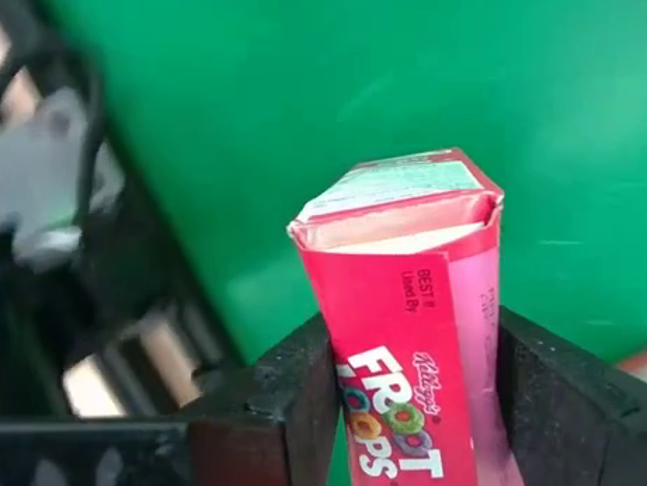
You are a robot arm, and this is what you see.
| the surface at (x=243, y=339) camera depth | 26cm |
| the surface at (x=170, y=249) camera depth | 25cm |
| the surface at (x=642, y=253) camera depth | 21cm |
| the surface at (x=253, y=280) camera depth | 25cm |
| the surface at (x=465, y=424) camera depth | 8cm |
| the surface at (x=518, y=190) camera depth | 21cm |
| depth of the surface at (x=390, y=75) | 21cm |
